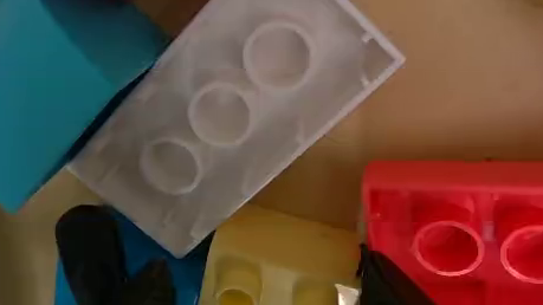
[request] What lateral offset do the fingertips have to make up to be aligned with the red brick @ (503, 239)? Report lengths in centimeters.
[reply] 4.6 cm right, roughly.
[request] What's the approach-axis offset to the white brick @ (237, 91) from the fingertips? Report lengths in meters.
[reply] Estimated 0.008 m.
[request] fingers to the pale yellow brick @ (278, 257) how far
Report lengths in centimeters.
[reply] I estimate 0.5 cm.
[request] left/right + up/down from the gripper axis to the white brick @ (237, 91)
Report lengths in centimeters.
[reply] It's 0.6 cm left and 3.9 cm up.
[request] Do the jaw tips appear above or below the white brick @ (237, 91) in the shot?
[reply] In the shot, the jaw tips are below the white brick @ (237, 91).
